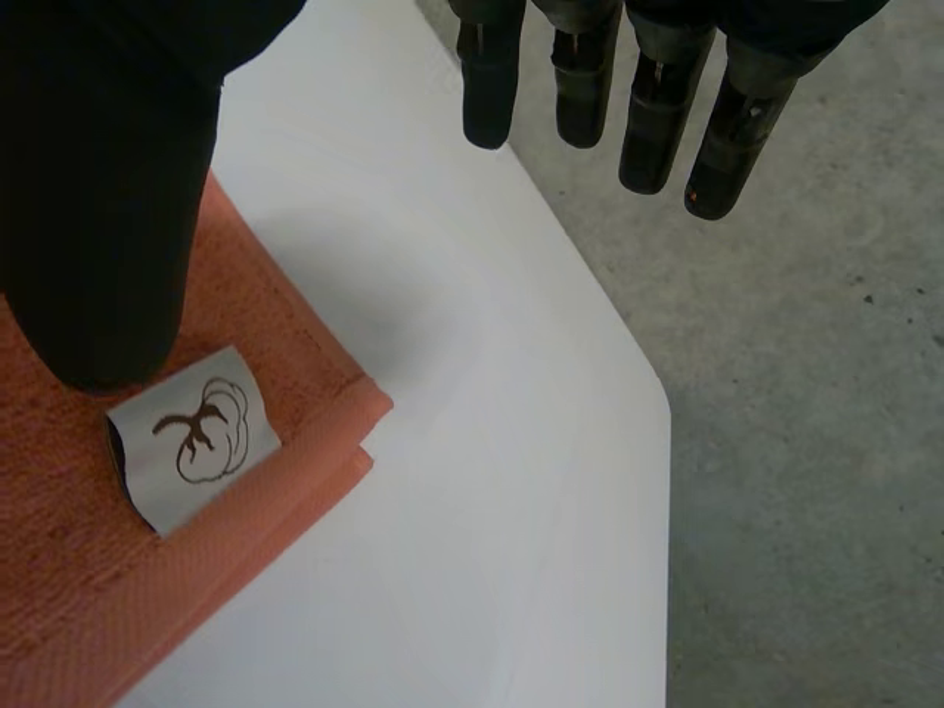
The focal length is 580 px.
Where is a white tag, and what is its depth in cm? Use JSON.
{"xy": [195, 431], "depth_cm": 14.7}
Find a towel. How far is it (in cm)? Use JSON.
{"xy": [99, 596], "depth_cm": 12.1}
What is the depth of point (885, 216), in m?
0.51
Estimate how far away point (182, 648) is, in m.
0.14
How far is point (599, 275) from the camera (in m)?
0.62
